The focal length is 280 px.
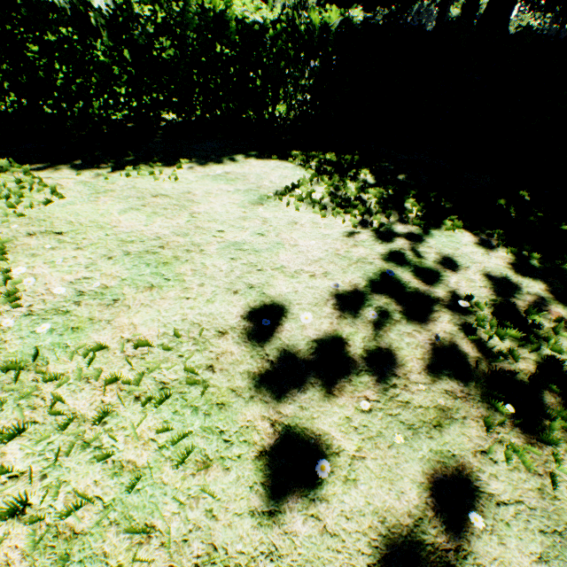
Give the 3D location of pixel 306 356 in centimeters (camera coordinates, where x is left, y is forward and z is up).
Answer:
(-16, 204, -53)

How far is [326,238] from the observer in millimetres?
3242

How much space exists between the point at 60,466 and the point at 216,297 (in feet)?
4.54

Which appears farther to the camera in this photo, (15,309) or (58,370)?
(15,309)

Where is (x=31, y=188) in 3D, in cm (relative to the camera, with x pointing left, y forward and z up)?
(298, 335, 112)

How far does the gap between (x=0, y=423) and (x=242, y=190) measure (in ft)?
11.3

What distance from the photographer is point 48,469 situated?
1.45 meters

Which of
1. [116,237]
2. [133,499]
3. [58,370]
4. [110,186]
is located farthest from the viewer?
[110,186]

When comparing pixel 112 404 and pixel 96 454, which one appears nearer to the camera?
pixel 96 454

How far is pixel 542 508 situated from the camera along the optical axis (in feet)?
4.66

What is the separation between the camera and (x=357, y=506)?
4.59 ft

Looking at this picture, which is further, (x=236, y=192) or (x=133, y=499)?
(x=236, y=192)

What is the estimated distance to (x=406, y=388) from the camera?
189 cm

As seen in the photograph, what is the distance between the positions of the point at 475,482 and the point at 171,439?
5.43 feet

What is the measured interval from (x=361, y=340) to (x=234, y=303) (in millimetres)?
1064

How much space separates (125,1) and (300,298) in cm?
647

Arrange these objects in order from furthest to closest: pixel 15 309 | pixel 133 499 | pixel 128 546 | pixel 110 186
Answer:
pixel 110 186 → pixel 15 309 → pixel 133 499 → pixel 128 546

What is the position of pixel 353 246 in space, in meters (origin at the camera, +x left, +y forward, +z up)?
(-0.78, 3.16, 0.41)

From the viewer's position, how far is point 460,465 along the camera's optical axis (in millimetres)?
1550

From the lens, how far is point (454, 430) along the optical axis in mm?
1692

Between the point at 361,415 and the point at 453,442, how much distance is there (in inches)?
20.5

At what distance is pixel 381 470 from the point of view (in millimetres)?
1521

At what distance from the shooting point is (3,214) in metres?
3.02
